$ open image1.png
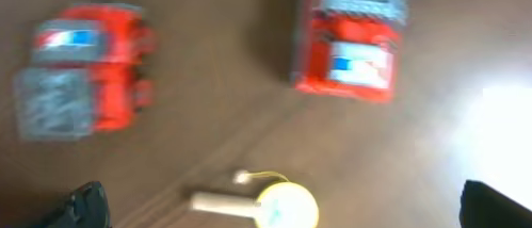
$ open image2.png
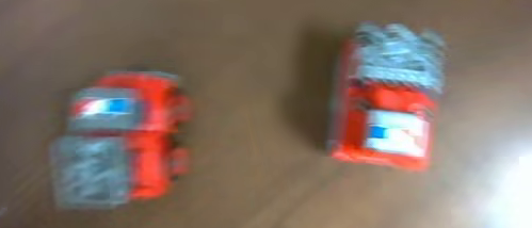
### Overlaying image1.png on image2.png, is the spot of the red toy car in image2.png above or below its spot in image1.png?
below

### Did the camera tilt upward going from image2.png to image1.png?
no

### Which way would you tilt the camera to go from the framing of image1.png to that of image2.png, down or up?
up

